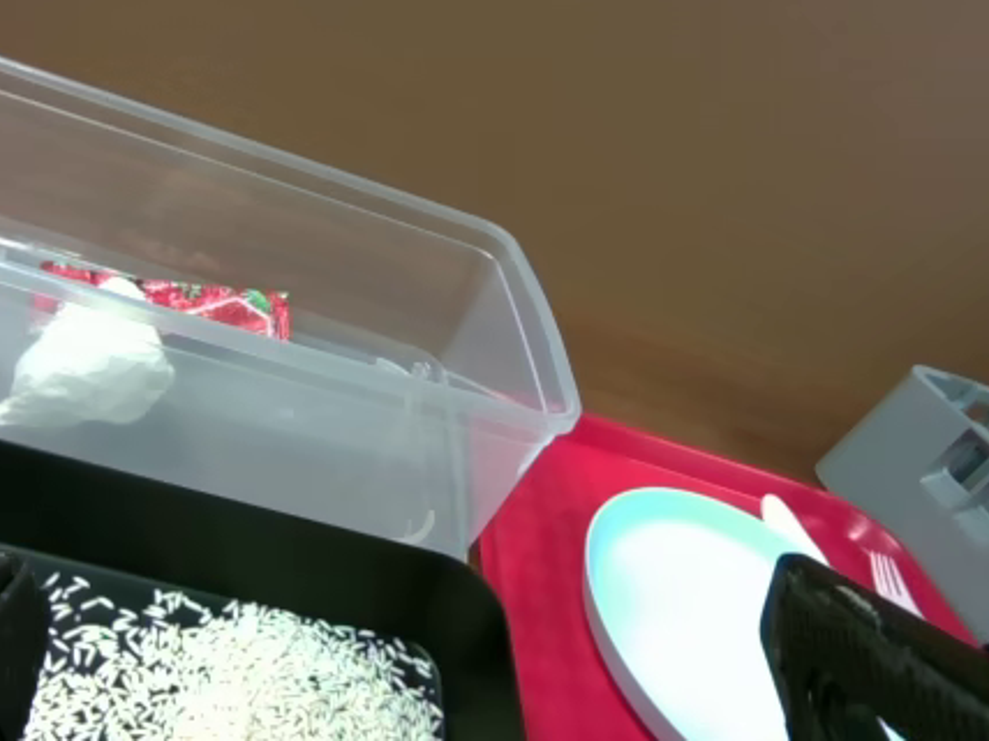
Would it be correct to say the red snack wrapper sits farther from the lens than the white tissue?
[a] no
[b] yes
[b] yes
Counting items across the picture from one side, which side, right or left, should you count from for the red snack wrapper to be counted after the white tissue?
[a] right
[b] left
[b] left
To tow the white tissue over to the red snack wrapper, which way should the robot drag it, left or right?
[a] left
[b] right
[b] right
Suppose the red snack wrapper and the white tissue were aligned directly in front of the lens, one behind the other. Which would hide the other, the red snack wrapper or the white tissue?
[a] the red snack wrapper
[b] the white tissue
[b] the white tissue
